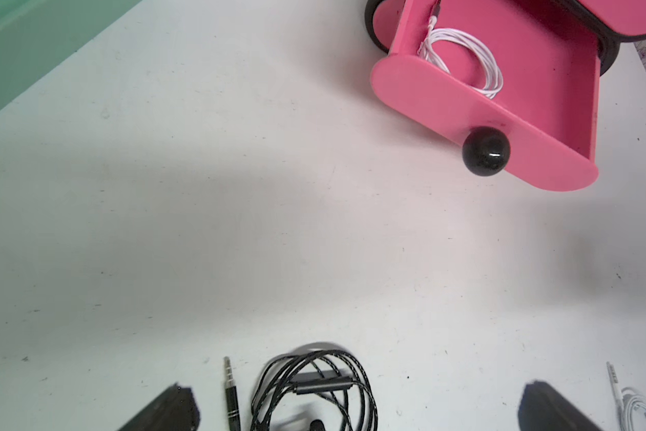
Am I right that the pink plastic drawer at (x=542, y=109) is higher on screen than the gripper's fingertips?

Yes.

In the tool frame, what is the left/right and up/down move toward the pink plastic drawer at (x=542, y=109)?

Right by 150 mm, then up by 26 mm.

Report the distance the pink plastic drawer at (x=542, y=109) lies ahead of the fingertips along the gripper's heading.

~225 mm.

